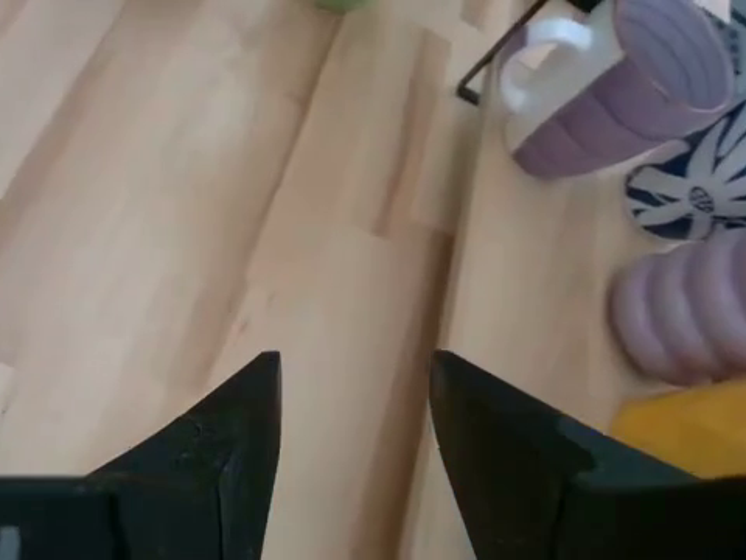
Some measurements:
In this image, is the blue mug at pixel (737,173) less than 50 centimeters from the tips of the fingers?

yes

